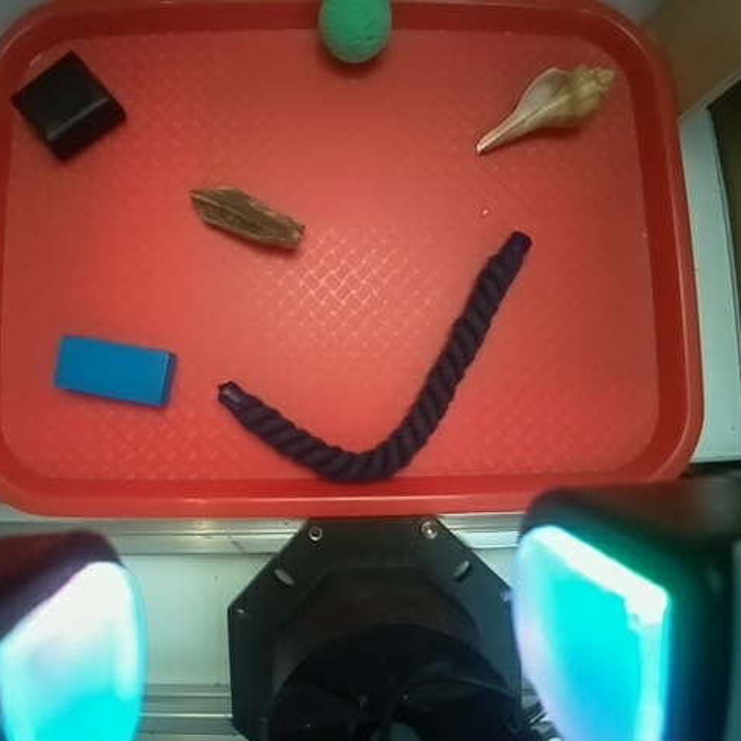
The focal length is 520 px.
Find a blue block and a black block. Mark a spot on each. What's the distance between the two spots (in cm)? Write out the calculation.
Blue block: at (115, 368), depth ≈ 28.5 cm
Black block: at (69, 105), depth ≈ 28.6 cm
Offset in the image plane ≈ 15.6 cm
Depth offset = 28.6 - 28.5 = 0.1 cm
Distance = √(offset in the image plane² + depth offset²) = √(15.6² + 0.1²) = 15.6 cm
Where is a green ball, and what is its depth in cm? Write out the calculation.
Pixel: (354, 27)
Edges: (320, 32), (390, 32)
Size in pixels = 390 - 320 = 70 px
Physical size ≈ 4.1 cm
Distance from the camera = focal length · physical size / size in pixels = 520 · 4.1 / 70 = 30.5 cm
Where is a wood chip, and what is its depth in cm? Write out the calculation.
Pixel: (248, 220)
Edges: (192, 194), (300, 239)
Size in pixels = √((300 - 192)² + (239 - 194)²) = 117 px
Physical size ≈ 6.8 cm
Distance from the camera = focal length · physical size / size in pixels = 520 · 6.8 / 117 = 30.2 cm
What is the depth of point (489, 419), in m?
0.304
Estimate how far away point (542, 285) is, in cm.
31.1
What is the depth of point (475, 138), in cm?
31.5
